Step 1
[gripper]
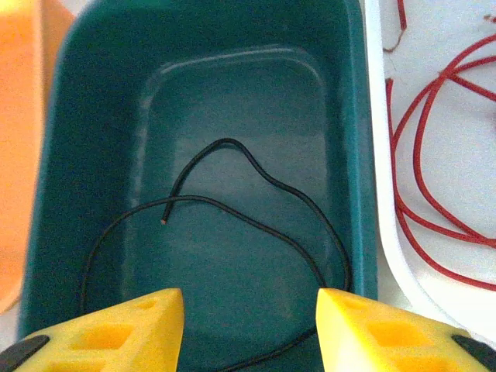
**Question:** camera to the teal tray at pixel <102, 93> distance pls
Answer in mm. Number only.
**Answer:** 192

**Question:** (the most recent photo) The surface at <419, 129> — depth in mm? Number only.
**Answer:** 148

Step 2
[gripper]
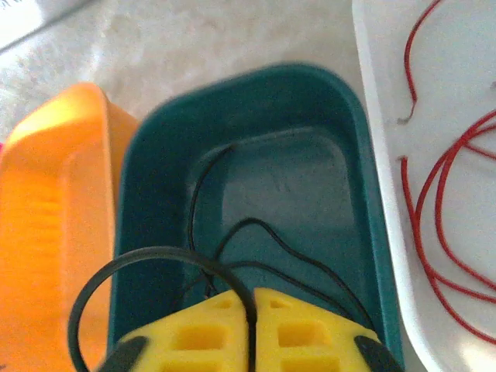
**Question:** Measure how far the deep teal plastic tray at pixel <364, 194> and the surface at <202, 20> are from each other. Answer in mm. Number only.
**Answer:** 263

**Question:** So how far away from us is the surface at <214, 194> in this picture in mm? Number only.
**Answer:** 248

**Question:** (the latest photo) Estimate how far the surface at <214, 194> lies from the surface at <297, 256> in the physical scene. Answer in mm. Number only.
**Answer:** 83

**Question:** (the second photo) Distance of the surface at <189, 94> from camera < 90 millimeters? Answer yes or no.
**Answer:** No

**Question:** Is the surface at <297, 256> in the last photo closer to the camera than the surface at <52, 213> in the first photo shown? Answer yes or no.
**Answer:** No

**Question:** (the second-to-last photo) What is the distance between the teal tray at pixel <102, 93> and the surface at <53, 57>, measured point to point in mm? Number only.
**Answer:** 38

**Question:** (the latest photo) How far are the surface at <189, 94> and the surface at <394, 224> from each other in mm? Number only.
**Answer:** 146

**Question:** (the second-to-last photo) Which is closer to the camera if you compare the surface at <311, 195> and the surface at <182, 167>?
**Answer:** surface at <311, 195>

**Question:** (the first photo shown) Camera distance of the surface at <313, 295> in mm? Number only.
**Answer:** 170

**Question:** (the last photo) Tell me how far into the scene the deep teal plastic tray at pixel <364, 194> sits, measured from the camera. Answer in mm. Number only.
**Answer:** 145

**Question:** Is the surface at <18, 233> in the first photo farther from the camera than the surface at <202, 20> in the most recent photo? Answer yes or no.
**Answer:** No

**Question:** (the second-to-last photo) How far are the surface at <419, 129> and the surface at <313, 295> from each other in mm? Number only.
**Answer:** 103

